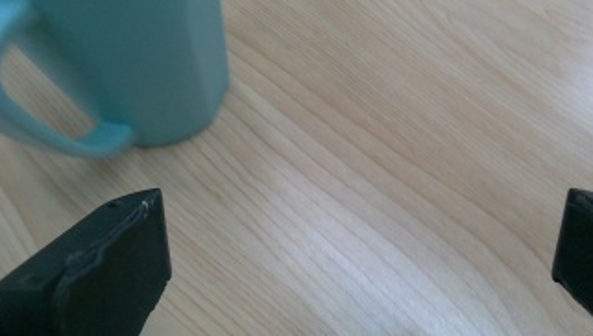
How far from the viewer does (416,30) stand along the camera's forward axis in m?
0.237

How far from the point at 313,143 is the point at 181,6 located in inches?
3.32

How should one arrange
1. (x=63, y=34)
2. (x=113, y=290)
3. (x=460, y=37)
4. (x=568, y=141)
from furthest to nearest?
(x=460, y=37) > (x=568, y=141) > (x=63, y=34) > (x=113, y=290)

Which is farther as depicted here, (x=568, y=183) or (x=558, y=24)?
(x=558, y=24)

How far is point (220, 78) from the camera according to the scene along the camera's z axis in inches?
8.00

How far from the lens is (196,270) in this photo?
170mm

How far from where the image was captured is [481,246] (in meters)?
0.168

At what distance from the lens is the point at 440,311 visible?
0.510 ft

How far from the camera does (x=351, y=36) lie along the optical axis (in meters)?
0.237

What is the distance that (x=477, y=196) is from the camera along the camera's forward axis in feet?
0.590

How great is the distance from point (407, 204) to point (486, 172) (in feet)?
0.142

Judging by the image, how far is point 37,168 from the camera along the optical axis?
0.654ft

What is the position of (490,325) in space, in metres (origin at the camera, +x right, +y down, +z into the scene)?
(0.077, 0.062, 0.151)

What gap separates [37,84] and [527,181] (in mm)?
258

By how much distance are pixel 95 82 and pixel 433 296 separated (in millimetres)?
159

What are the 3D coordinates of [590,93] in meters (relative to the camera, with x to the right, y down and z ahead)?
(0.160, -0.041, 0.207)

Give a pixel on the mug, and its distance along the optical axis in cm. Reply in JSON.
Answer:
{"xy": [121, 41], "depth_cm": 14.7}

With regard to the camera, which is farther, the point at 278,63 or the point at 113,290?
the point at 278,63
